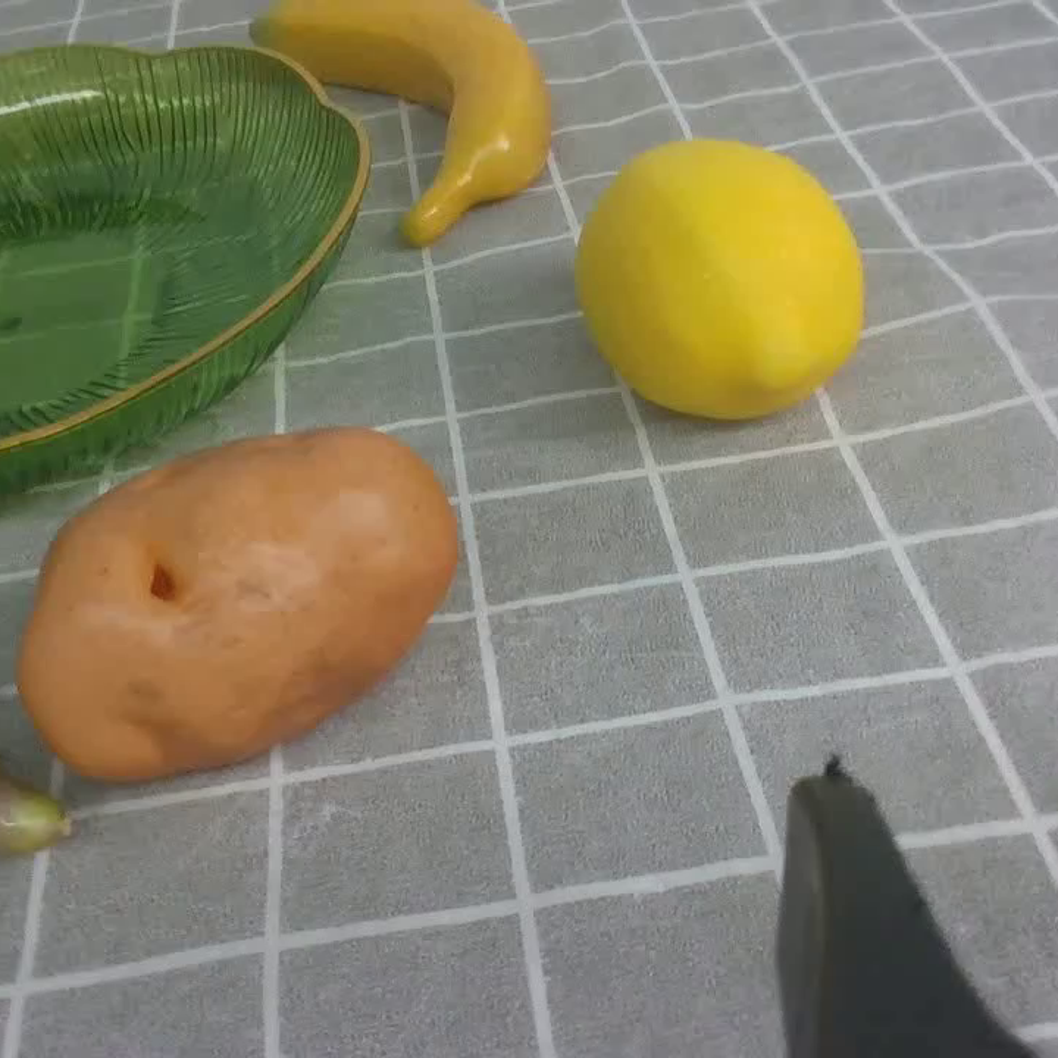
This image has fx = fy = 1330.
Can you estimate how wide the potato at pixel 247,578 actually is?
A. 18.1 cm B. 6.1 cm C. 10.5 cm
B
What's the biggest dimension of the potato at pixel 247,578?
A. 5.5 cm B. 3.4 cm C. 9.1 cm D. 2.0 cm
C
